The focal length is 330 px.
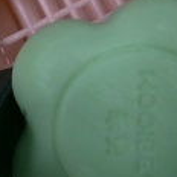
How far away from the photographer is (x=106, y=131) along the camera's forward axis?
0.226 ft

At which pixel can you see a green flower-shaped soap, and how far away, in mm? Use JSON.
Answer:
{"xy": [135, 125], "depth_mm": 68}

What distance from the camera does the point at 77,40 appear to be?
0.233ft

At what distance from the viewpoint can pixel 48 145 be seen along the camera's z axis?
0.073m

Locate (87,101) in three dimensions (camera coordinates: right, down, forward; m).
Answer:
(0.000, 0.003, 0.068)

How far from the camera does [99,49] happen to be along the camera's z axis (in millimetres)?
69

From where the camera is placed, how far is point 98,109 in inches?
2.69

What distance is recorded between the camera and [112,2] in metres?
0.134

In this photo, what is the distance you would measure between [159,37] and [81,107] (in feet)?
0.072

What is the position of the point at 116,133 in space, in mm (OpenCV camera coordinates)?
(6, 9, 69)

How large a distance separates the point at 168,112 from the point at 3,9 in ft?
0.283

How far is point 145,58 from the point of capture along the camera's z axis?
0.066 metres

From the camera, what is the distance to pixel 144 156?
0.226 ft

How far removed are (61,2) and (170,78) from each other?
0.253 ft
